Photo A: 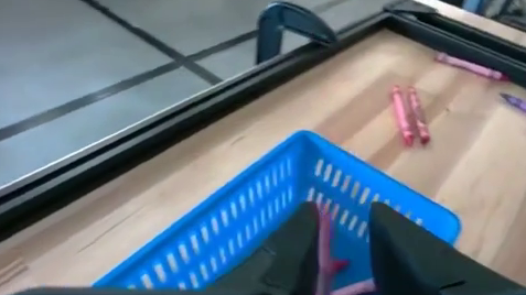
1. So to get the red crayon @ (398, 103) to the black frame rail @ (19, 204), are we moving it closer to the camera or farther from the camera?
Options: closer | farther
closer
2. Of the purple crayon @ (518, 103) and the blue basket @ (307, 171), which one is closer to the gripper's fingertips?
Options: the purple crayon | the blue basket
the blue basket
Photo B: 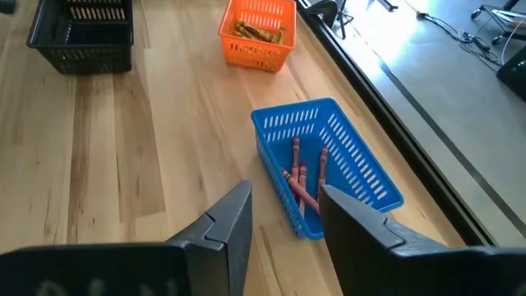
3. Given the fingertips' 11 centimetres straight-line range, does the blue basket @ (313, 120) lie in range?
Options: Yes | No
No
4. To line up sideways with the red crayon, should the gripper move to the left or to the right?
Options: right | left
right
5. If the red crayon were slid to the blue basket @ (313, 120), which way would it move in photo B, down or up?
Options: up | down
up
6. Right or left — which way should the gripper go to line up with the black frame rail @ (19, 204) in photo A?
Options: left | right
left
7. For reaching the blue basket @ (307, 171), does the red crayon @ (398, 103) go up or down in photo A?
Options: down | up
down
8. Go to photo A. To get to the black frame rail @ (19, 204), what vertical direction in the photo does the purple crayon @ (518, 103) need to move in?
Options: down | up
down
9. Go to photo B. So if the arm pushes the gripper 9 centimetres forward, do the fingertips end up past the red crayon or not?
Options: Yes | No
No
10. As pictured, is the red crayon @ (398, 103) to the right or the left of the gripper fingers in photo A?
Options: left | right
right
